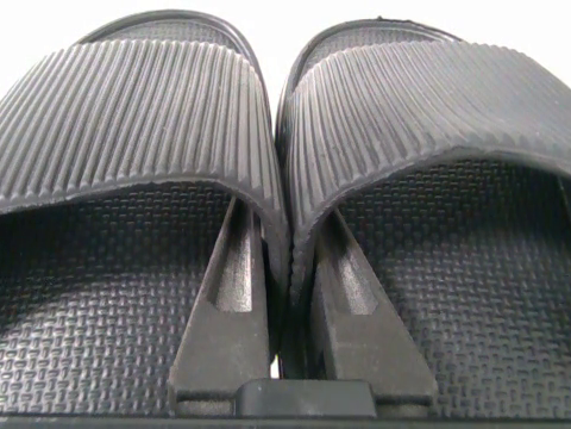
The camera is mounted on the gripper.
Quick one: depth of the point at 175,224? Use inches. ~4 inches
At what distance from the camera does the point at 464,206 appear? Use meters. ~0.13 meters
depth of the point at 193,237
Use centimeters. ~11 centimeters
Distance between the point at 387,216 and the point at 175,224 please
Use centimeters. ~6 centimeters
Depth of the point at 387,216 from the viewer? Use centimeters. ~12 centimeters
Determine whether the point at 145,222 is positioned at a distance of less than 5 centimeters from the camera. no
